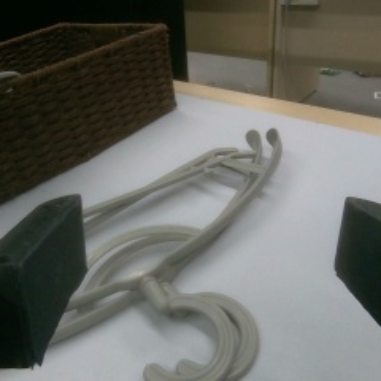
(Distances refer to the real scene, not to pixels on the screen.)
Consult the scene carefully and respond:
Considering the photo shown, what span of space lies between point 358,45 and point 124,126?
1.312 m

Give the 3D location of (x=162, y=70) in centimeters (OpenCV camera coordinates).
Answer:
(-4.0, -17.2, 49.4)

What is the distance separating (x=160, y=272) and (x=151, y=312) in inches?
1.18

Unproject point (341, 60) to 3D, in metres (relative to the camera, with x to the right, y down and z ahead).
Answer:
(0.642, -0.549, 1.478)

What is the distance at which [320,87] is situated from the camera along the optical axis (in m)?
2.099

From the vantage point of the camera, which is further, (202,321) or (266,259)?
(266,259)

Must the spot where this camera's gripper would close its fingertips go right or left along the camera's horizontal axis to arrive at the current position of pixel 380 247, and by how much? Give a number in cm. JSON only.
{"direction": "right", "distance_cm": 4.0}

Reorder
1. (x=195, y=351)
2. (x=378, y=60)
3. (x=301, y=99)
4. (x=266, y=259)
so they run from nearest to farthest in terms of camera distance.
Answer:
(x=195, y=351) < (x=266, y=259) < (x=378, y=60) < (x=301, y=99)

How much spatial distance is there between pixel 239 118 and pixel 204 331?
1.090 ft

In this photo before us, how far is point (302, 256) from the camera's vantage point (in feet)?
0.911

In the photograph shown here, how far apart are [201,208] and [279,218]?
0.074 meters

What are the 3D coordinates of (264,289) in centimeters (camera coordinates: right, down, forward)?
(5.4, 7.3, 25.5)

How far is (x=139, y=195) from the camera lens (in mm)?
341

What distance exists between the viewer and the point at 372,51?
4.551 ft

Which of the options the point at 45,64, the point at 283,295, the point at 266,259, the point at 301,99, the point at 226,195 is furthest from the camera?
the point at 301,99

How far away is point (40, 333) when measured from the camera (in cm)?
7.0

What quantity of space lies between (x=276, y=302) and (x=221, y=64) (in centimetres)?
206.8

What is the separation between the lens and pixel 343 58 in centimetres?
146.5

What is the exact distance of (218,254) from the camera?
0.286 meters

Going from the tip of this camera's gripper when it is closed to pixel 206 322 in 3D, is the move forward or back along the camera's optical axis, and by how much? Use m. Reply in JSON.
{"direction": "forward", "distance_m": 0.124}

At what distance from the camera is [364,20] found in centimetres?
134.8

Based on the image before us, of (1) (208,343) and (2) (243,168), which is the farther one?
(2) (243,168)

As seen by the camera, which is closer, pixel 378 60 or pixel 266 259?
pixel 266 259

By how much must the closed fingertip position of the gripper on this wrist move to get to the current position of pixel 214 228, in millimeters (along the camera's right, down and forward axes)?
(16, 25, 181)

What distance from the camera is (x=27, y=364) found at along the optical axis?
0.068 m

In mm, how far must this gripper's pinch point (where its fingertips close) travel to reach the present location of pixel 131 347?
155

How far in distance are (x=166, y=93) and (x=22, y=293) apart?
0.478 m
